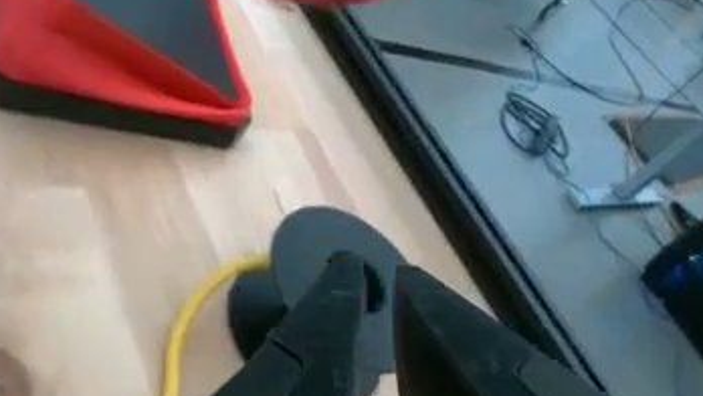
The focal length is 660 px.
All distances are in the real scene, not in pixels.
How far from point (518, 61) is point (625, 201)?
0.807m

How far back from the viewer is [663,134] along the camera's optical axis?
339.6 centimetres

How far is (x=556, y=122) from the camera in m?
2.749

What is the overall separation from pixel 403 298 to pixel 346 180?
0.240m

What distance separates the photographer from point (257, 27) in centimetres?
37.7

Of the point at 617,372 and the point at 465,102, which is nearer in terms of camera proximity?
the point at 617,372

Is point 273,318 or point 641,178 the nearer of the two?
point 273,318

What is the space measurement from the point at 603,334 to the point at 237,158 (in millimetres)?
1810

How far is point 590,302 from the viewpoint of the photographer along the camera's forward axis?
1.972m

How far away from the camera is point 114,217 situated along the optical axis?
9.18 inches

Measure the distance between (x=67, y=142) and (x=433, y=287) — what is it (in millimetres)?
193

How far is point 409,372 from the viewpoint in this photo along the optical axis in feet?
0.298

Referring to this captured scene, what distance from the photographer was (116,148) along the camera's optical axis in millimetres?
255

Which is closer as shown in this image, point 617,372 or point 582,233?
point 617,372

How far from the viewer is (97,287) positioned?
212 millimetres

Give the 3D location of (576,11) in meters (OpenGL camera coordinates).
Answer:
(1.405, 1.173, -4.130)

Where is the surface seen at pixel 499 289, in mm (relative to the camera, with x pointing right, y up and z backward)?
(73, -45, -331)
